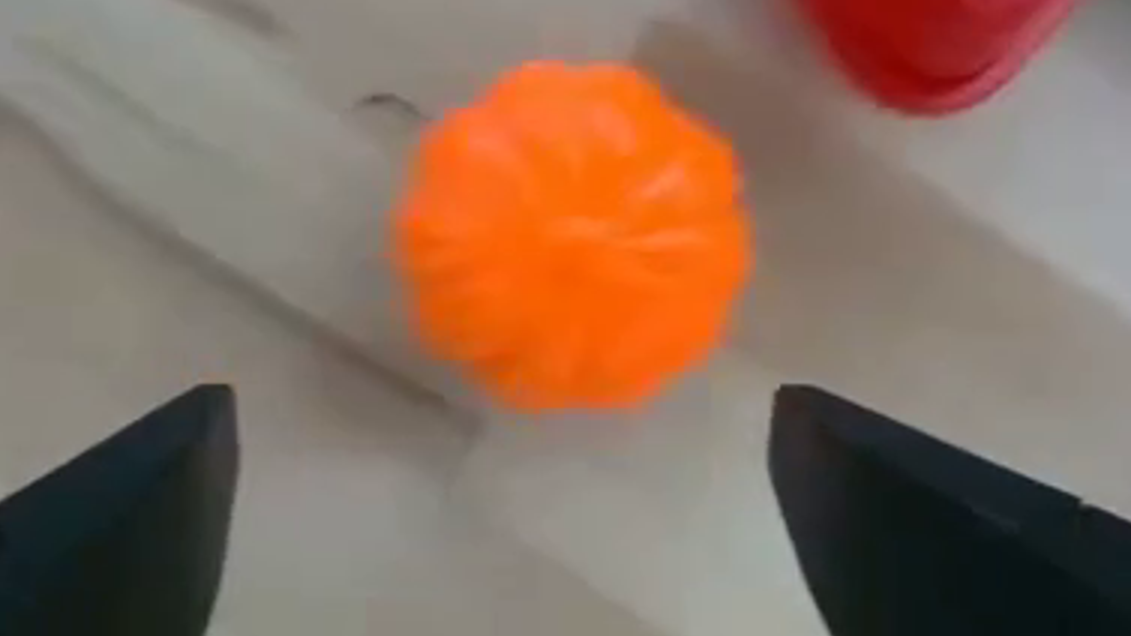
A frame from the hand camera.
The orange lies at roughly 0.135 meters from the camera.
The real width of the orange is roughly 0.049 meters.
